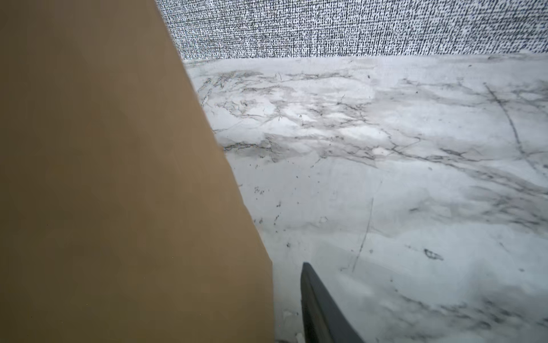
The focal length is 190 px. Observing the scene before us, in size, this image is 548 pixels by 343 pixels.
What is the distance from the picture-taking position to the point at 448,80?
223 millimetres

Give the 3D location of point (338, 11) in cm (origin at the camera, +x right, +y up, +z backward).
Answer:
(12.2, 23.7, -31.9)

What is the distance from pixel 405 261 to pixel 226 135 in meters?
0.197

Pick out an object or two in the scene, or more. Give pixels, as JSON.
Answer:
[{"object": "cardboard", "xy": [118, 178]}]

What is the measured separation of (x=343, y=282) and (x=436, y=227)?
71 millimetres

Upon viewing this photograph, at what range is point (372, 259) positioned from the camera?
0.119 m

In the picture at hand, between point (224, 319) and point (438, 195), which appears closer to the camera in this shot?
point (224, 319)

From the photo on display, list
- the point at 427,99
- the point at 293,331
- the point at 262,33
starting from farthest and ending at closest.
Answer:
the point at 262,33
the point at 427,99
the point at 293,331

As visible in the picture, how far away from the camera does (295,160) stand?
0.186 meters

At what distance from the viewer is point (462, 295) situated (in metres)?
0.101

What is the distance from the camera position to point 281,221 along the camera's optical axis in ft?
0.481

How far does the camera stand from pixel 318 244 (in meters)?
0.131

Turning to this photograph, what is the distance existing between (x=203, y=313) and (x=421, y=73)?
0.323 meters

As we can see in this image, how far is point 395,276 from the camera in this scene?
11.2 centimetres

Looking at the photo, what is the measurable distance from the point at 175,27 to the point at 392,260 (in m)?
0.598

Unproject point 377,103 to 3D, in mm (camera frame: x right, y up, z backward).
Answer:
(127, 65, -220)

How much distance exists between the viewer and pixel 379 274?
0.373 feet

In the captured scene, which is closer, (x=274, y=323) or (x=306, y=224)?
(x=274, y=323)
